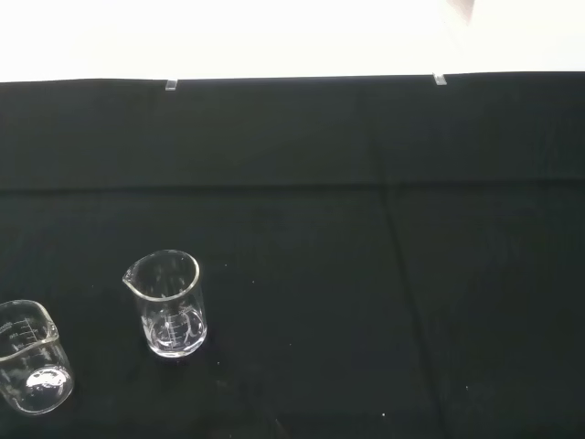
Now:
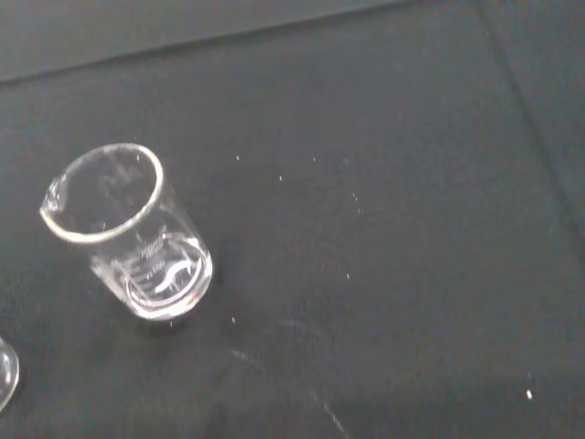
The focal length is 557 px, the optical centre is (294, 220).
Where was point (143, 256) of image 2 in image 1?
[178, 314]
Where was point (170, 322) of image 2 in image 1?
[177, 360]
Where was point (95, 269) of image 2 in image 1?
[142, 318]
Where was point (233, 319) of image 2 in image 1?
[218, 362]
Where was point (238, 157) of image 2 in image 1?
[226, 265]
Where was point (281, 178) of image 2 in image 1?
[252, 281]
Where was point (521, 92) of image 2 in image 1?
[400, 250]
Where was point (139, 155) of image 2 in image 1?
[183, 256]
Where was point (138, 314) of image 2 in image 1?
[157, 353]
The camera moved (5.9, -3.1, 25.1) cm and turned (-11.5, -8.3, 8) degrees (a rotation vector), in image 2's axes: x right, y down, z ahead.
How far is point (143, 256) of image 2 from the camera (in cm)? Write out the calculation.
Same point in image 1: (178, 314)
Lens distortion: small
Corrected for the turn = (178, 314) rotated by (11.5, 8.3, -8) degrees = (267, 210)
Disparity in x = 267 - 143 = 124 px
Pixels from centre = 267 - 294 = -27 px
Depth = (focal length * move right - pixels from centre * move ahead) / disparity = (557 * 5.9 - (-27) * 25.1) / 124 = (3286.3 - (-677.7)) / 124 = 3964 / 124 = 32.0 cm
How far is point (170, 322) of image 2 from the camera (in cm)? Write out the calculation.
Same point in image 1: (177, 360)
Lens distortion: small
Corrected for the turn = (177, 360) rotated by (11.5, 8.3, -8) degrees = (274, 253)
Disparity in x = 274 - 170 = 104 px
Pixels from centre = 274 - 294 = -20 px
Depth = (focal length * move right - pixels from centre * move ahead) / disparity = (557 * 5.9 - (-20) * 25.1) / 104 = (3286.3 - (-502)) / 104 = 3788.3 / 104 = 36.4 cm
